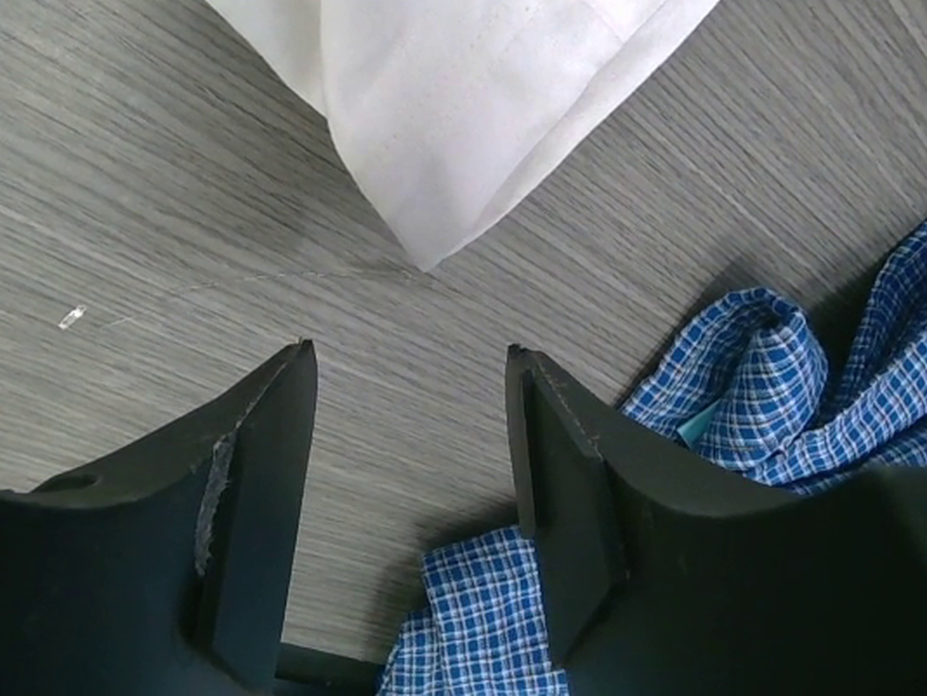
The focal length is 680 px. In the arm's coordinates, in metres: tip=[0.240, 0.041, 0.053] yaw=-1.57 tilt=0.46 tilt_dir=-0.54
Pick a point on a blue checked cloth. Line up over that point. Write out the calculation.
Blue checked cloth: pixel (742, 387)
Spot straight below the gripper: (378, 274)
Gap right in the image ~ 0.103 m
Gap up in the image ~ -0.037 m
Image right, in the arm's axes = (cos(yaw), sin(yaw)) = (cos(-1.57), sin(-1.57)) = (0.001, -1.000)
Image up, in the arm's axes = (-sin(yaw), cos(yaw)) = (1.000, 0.001)
Move = gap right * image right + gap up * image up = 0.103 * (0.001, -1.000) + (-0.037) * (1.000, 0.001) = (-0.037, -0.103) m
Target = tip + move = (0.240, 0.041) + (-0.037, -0.103) = (0.203, -0.062) m
Distance to move = sqrt((-0.037)**2 + (-0.103)**2) = 0.109 m
Lined up before moving (within 0.02 m)? 0.109 >= 0.02, so no
